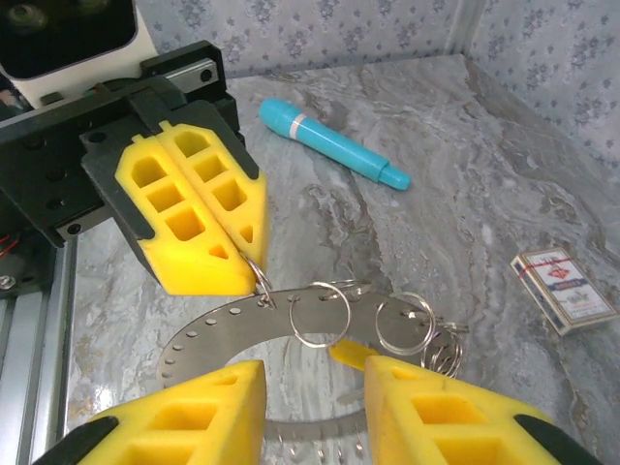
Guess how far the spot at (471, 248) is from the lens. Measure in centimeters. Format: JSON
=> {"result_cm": 43.1}
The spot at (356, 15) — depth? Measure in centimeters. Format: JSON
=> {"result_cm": 69.2}
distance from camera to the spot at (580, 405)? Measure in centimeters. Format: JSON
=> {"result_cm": 32.1}
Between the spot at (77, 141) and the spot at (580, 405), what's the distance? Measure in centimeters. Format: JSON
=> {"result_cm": 40.9}
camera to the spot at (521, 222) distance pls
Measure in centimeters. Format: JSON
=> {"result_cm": 46.2}
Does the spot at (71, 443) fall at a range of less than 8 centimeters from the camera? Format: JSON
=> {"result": true}
